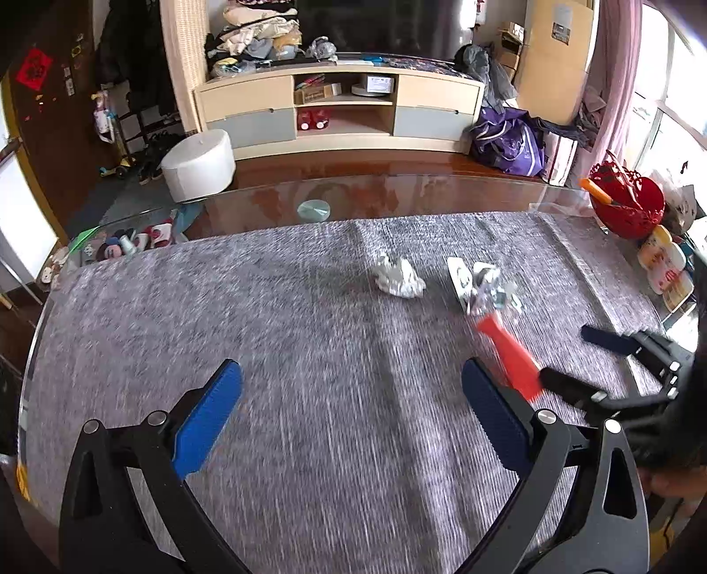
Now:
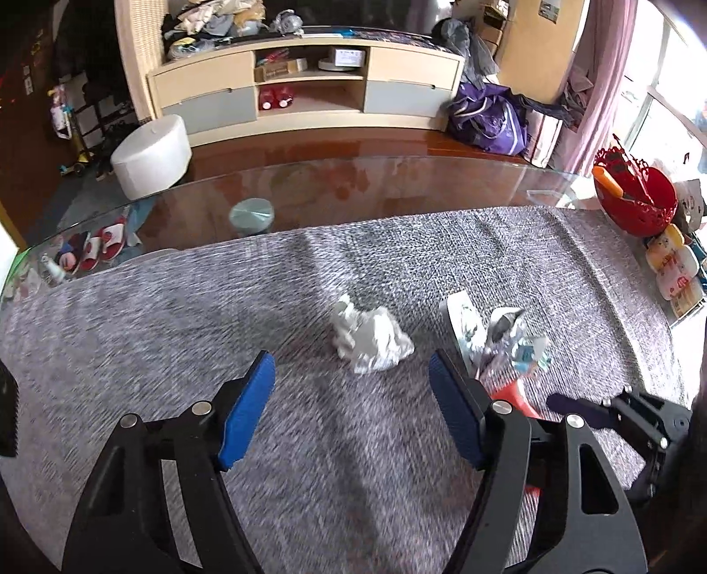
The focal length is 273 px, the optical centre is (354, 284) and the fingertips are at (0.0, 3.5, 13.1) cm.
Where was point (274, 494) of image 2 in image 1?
[329, 380]
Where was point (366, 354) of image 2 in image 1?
[396, 280]
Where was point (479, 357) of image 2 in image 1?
[469, 297]
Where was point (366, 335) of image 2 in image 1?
[396, 270]
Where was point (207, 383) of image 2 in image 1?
[287, 308]
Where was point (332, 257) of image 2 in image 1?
[373, 238]
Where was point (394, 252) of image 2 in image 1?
[415, 237]
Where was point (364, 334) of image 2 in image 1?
[395, 270]
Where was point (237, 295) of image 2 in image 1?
[310, 257]
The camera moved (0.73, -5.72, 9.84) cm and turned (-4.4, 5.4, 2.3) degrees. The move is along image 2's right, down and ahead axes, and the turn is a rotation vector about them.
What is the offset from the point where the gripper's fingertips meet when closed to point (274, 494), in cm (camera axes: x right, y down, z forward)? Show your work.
Match in image 1: (329, 380)
Lens distortion: too large to triangulate
Depth by eye ≈ 11.5 cm
Right of the camera ≈ -4.6 cm
Down from the camera ≈ 11.9 cm
Offset = (right, down, depth) - fingertips = (-4.6, 11.9, 11.5) - (0.0, 3.5, 13.1) = (-4.6, 8.4, -1.6) cm
If I closed now, would that point be between the fingertips? no
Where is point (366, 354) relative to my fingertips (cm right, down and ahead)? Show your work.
Match in image 1: (396, 280)
Lens distortion: small
With the camera's turn undone = (396, 280) rotated by (4.4, -5.4, -2.3) degrees = (369, 258)
Parallax in y = 258 - 354 = -96 px
Pixels from centre = 258 - 284 = -26 px
Depth = (focal length × move down - pixels from centre × move ahead) / parallax = (273 × (-5.72) - (-26) × 9.84) / (-96) = (-1561.56 - (-255.84)) / (-96) = -1305.72 / (-96) = 13.6 cm
Right of the camera = (x - centre x) × depth / focal length = (366 - 354) × 13.6 / 273 = 0.6 cm
Down from the camera = (y - centre y) × depth / focal length = (354 - 284) × 13.6 / 273 = 3.5 cm
Offset = (right, down, depth) - fingertips = (0.6, 3.5, 13.6) - (0.0, 3.5, 13.1) = (0.6, 0.0, 0.5) cm
If I closed now, would that point be between the fingertips? yes
